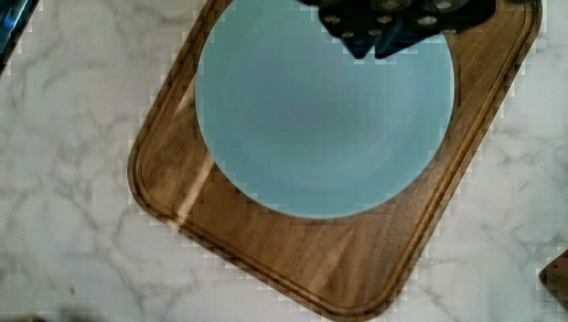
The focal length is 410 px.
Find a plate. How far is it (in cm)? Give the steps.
Position in the image: (324, 124)
Opposite edges: (195, 83), (440, 144)
Span in pixels = sqrt((440 - 195)^2 + (144 - 83)^2) = 252 px
Actual span ≈ 24.9 cm
Depth = focal length * actual span / span in pixels = 410 * 24.9 / 252 = 40.5 cm
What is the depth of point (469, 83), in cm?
40.9
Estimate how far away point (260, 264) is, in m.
0.44
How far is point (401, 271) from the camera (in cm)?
41.5
